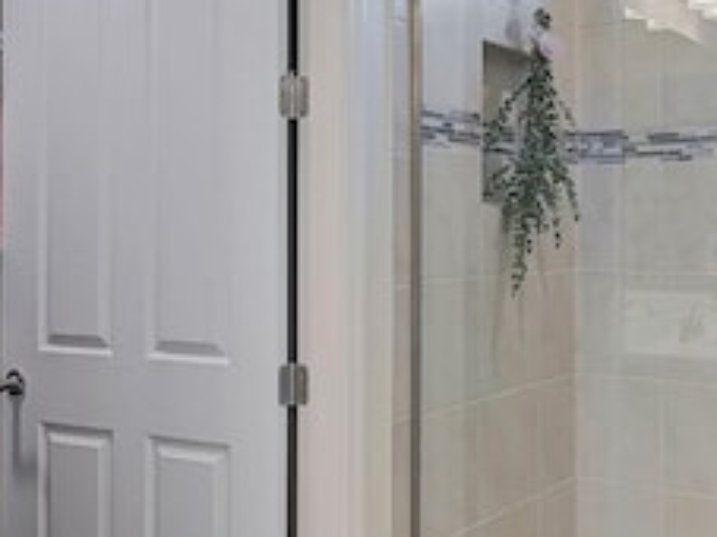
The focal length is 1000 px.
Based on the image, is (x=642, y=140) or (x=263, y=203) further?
(x=642, y=140)

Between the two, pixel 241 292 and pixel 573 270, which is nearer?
pixel 241 292

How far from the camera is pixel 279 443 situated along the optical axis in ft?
6.67

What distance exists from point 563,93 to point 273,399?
1085mm

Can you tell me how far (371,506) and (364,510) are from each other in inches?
0.9

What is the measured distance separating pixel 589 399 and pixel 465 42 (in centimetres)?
98

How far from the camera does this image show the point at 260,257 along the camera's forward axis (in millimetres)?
2020

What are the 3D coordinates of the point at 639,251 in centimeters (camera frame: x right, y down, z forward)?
(71, -4, 248)

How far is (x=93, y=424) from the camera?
2.25 metres

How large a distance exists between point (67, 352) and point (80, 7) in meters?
0.76

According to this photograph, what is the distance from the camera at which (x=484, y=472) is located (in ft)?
7.82

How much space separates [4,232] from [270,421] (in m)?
0.83

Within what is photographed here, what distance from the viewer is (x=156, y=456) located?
217 centimetres

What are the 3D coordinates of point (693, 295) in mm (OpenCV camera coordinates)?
(816, 64, 2387)

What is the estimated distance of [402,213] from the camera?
216 cm

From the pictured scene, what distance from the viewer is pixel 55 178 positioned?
7.51 ft

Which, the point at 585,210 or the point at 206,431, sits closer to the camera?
the point at 206,431

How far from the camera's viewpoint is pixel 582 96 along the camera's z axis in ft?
8.20

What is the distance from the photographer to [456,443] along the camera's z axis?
90.9 inches

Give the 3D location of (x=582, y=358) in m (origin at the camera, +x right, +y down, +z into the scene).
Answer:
(0.59, 0.23, 2.59)

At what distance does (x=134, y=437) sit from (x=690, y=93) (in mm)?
1503
